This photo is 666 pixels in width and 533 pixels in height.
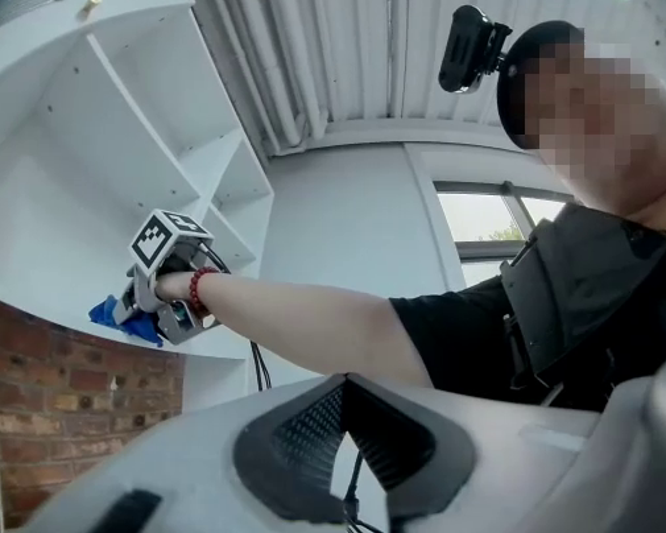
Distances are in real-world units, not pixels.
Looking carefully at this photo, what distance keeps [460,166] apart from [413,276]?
1169 millimetres

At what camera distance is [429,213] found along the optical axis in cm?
104.8

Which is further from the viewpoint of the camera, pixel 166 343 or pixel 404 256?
pixel 404 256

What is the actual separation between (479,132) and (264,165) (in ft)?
5.55

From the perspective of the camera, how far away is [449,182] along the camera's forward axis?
151.1 cm

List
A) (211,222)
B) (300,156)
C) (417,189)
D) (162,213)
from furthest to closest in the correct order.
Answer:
(300,156), (417,189), (211,222), (162,213)

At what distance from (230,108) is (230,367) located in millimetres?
773

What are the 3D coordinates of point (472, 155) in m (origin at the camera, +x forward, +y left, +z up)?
(1.263, -1.074, 0.887)

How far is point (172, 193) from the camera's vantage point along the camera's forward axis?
37.2 centimetres

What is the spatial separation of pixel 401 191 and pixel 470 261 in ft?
2.15

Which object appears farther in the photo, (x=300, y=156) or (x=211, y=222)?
(x=300, y=156)

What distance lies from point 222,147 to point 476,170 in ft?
5.93

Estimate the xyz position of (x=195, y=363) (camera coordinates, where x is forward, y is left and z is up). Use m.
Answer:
(0.533, 0.448, -0.307)

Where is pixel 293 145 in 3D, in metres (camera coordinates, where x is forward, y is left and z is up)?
(1.198, 0.259, 0.790)

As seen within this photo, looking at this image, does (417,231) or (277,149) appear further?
(277,149)

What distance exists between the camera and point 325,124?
1211 millimetres

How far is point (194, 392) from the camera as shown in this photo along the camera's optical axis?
19.32 inches

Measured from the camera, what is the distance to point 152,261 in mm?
190

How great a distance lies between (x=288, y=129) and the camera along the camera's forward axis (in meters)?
1.08

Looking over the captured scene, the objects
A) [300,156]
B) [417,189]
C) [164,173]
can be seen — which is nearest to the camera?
[164,173]

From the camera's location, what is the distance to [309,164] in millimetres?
1396

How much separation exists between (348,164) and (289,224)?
2.066ft

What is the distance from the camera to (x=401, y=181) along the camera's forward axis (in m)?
1.20
